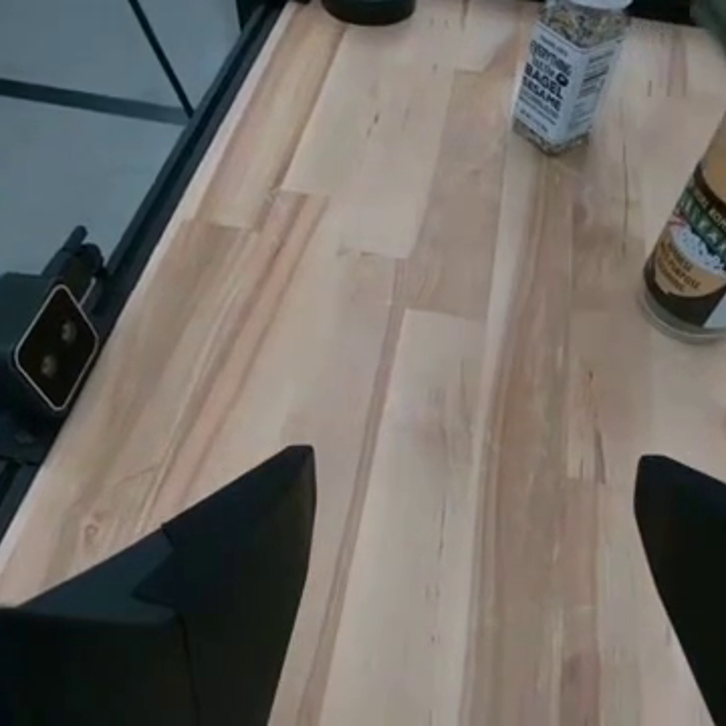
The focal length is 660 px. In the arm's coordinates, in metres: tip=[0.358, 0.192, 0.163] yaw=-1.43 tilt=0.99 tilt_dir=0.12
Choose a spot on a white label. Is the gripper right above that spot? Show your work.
White label: pixel (565, 71)
Spot straight below the gripper: (427, 680)
Error right in the picture ≈ 0.079 m
Error up in the picture ≈ 0.312 m
Picture right, in the arm's axes = (cos(yaw), sin(yaw)) = (cos(-1.43), sin(-1.43)) = (0.140, -0.990)
Picture up, in the arm's axes = (-sin(yaw), cos(yaw)) = (0.990, 0.140)
Move = error right * picture right + error up * picture up = 0.079 * (0.140, -0.990) + 0.312 * (0.990, 0.140) = (0.320, -0.035) m
New position = tip + move = (0.358, 0.192) + (0.320, -0.035) = (0.678, 0.157) m
Length of the move = sqrt(0.320^2 + (-0.035)^2) = 0.322 m
Lined up (within 0.02 m)? 0.322 >= 0.02, so no
